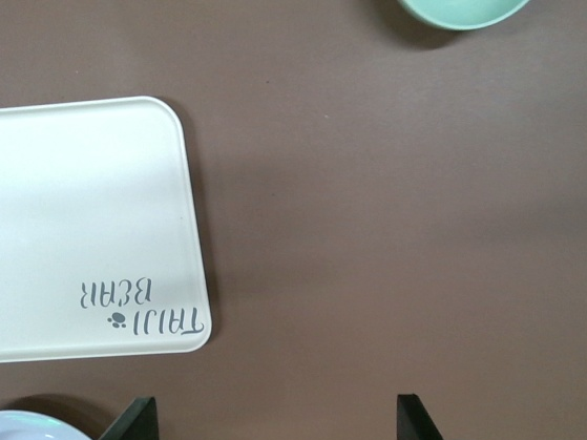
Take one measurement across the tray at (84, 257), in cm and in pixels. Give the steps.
True size ≈ 27.3 cm
Edge pixels: (75, 103), (89, 356)
Apparent size = √((89 - 75)² + (356 - 103)²) = 253 px
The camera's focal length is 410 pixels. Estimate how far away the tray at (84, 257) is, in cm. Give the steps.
Depth = focal length · true size / apparent size = 410 · 27.3 / 253 = 44.2 cm
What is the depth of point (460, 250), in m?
0.419
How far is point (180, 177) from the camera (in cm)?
40.2
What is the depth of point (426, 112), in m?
0.382
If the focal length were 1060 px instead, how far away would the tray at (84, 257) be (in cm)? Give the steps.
Depth = focal length · true size / apparent size = 1060 · 27.3 / 253 = 114.4 cm
